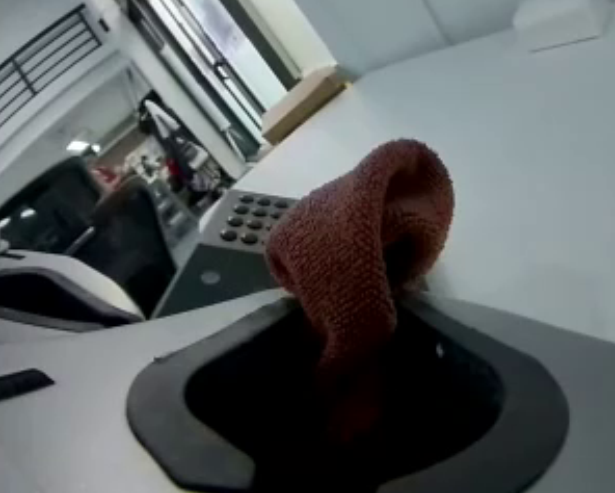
[INFO] measured depth of point [117, 7]: 292.1 centimetres
[INFO] point [441, 15] z-depth: 47.5 centimetres
[INFO] the cloth near [368, 213] depth: 8.5 centimetres
[INFO] depth separation point [449, 157] to point [198, 196]: 357.5 centimetres
[INFO] point [71, 211] compared to point [495, 200], nearer: point [495, 200]
[INFO] estimated depth of point [82, 78]: 350.9 centimetres
